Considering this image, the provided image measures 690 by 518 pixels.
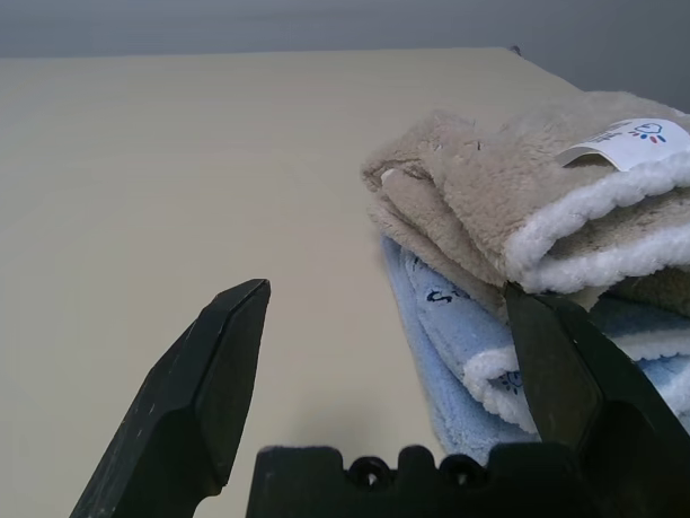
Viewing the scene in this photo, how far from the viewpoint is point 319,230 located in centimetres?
29.6

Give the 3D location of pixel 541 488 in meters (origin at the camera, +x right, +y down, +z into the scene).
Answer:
(0.027, 0.031, 0.060)

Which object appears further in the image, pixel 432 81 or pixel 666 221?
pixel 432 81

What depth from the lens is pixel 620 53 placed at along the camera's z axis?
3.082 feet

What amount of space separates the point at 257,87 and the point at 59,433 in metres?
0.61

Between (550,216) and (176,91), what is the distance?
67.4cm

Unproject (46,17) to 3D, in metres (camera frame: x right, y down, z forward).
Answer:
(-0.549, -0.444, 0.800)

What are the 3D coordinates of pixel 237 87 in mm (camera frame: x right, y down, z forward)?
(-165, -263, 676)

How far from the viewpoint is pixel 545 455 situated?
0.06 meters

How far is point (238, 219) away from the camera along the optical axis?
31.1 cm

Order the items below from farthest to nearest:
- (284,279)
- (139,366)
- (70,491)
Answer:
(284,279)
(139,366)
(70,491)

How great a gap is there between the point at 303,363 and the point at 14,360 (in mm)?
132

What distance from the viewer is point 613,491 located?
78mm

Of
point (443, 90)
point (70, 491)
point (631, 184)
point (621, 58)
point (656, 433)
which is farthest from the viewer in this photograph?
point (621, 58)

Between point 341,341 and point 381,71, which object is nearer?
point 341,341

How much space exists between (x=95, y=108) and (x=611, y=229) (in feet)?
2.15

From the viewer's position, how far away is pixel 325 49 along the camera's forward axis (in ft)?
2.87

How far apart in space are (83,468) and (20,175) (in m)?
0.35

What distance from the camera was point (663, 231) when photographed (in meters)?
0.11

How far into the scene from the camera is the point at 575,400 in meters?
0.09

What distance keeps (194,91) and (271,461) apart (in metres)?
0.69

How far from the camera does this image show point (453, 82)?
672 mm

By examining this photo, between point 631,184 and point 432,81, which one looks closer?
point 631,184
